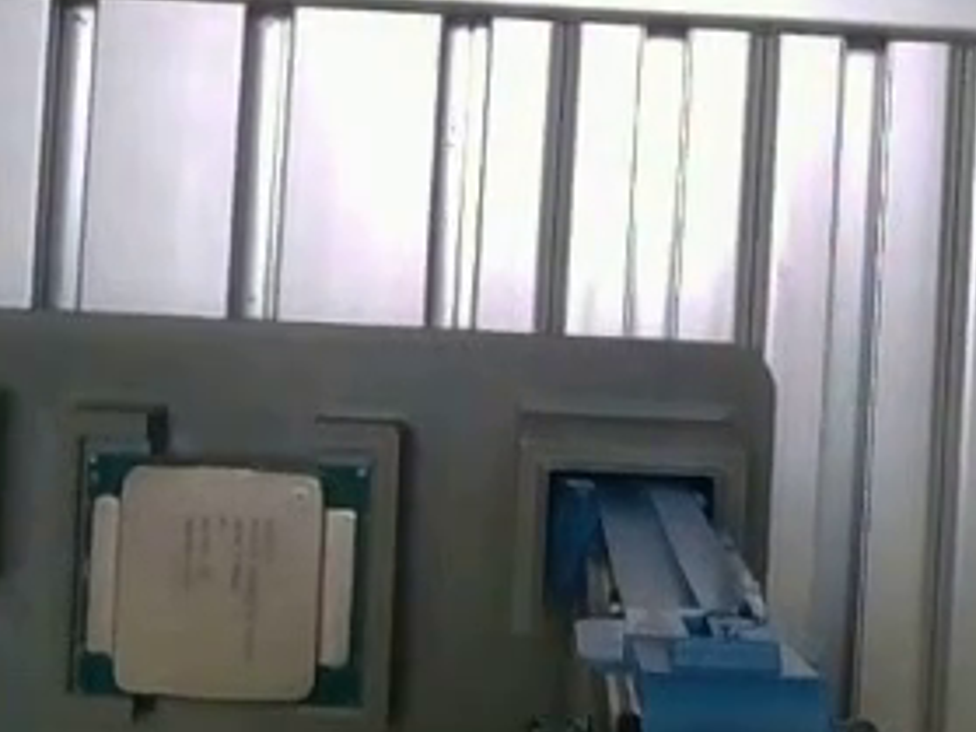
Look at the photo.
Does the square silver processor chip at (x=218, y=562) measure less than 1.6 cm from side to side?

No

